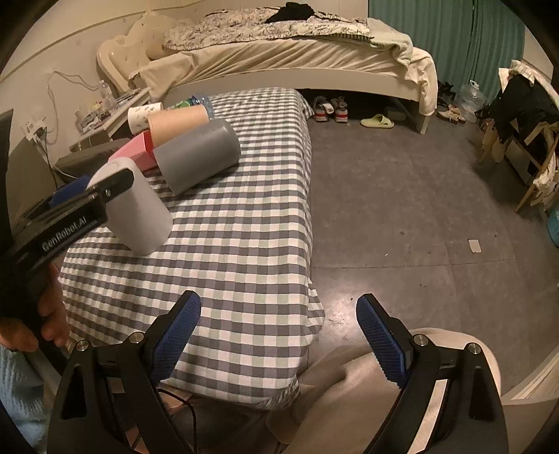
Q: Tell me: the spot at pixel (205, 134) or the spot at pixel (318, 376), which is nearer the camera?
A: spot at pixel (205, 134)
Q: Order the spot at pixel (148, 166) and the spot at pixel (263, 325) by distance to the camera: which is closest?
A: spot at pixel (263, 325)
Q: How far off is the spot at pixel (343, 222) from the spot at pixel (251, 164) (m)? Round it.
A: 0.63
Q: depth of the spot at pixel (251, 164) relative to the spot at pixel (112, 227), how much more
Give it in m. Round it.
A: 0.11
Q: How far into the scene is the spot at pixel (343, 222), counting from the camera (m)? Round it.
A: 0.83
